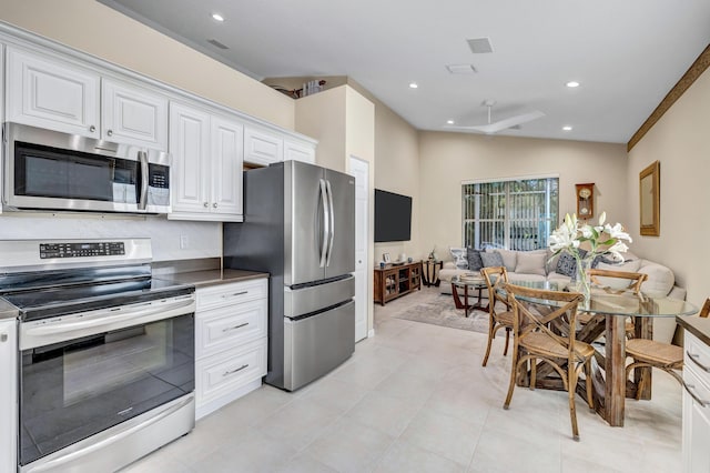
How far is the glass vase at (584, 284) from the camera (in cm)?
266.9
